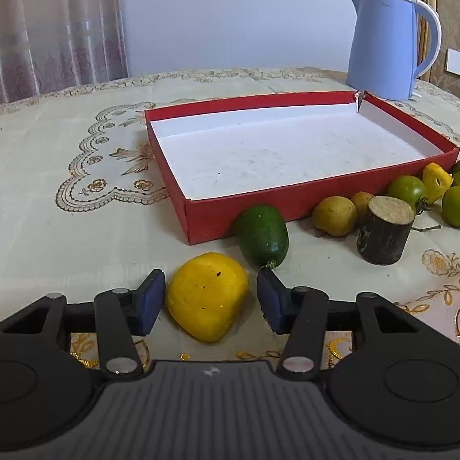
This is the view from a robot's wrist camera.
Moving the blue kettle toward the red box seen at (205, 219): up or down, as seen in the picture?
down

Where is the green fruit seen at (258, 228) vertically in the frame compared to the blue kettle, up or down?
down

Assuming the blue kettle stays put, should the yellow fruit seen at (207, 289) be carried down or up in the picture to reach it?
up

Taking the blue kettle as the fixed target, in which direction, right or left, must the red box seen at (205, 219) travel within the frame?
right

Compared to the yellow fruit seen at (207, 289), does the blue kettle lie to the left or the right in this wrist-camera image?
right

